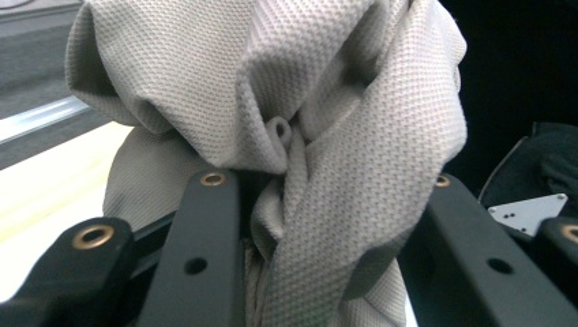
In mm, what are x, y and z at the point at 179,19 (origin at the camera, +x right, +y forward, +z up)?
(-34, 90, 44)

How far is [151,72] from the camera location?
0.085 m

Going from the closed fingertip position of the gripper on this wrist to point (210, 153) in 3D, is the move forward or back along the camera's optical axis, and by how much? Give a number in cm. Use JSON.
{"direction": "back", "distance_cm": 2.2}

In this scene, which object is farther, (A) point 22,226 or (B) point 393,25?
(A) point 22,226

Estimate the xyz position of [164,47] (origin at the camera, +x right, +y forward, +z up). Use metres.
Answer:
(-0.037, 0.087, 0.034)

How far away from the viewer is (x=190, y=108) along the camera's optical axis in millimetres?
84

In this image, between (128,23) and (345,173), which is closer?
(345,173)

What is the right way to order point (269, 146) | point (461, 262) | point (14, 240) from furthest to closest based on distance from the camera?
point (14, 240) > point (269, 146) > point (461, 262)

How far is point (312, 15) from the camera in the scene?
0.211 ft

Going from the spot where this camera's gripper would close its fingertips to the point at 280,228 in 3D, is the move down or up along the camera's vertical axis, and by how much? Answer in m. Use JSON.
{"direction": "down", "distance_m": 0.021}

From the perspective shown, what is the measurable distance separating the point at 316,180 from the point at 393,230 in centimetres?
2.0

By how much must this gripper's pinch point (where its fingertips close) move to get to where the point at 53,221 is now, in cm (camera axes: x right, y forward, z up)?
(-30.7, 26.9, -7.9)

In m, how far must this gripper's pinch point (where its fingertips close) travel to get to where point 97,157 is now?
0.470

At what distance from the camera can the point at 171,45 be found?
8.7 centimetres

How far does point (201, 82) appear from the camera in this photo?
0.281 feet

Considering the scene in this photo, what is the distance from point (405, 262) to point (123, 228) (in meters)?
0.069

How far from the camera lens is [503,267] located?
0.183ft

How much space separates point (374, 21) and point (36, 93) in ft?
5.452

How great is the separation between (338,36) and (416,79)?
2.0 cm

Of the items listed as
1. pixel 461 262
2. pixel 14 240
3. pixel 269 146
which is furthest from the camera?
pixel 14 240

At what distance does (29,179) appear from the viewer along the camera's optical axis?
0.407 m

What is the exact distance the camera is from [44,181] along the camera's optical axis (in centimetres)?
41.1

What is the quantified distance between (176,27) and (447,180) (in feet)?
0.294

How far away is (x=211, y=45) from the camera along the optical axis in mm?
87

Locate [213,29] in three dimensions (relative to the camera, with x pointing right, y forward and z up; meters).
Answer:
(-0.023, 0.089, 0.040)

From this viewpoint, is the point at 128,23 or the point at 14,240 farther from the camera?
the point at 14,240

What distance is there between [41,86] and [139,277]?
1683 millimetres
